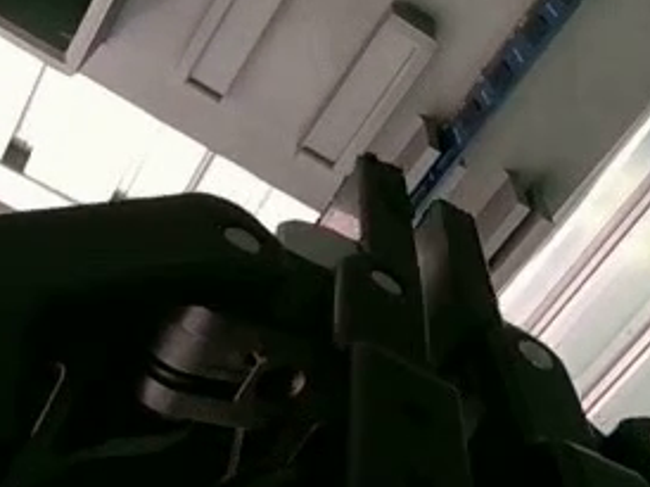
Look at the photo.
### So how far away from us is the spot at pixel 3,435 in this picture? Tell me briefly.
Maybe 0.076m.

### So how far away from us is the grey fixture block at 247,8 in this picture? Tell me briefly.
Maybe 0.293m.

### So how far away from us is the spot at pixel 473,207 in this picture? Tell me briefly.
Maybe 0.327m.

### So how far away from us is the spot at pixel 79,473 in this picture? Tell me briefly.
Maybe 0.100m.

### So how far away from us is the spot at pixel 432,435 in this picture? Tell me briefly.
Maybe 0.094m.

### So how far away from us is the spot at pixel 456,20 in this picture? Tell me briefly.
Maybe 0.300m.

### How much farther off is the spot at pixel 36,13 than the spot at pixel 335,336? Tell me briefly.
0.167m behind.

